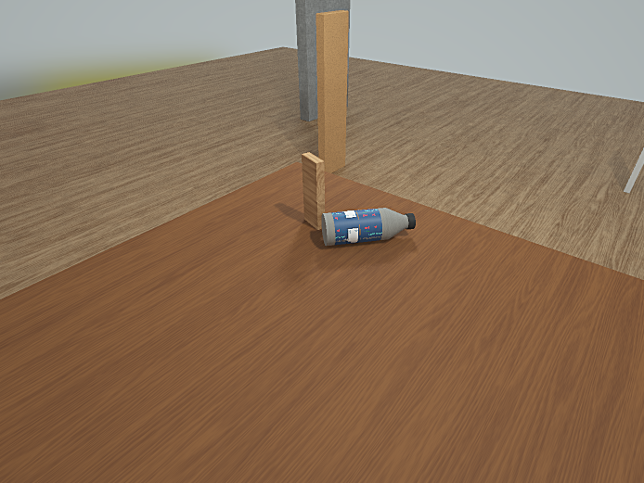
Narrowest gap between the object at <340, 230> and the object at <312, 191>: 1.7 cm
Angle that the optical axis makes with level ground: 34 degrees
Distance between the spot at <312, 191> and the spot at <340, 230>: 10.1 cm
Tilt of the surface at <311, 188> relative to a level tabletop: 90 degrees
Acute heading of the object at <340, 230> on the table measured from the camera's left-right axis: 9 degrees
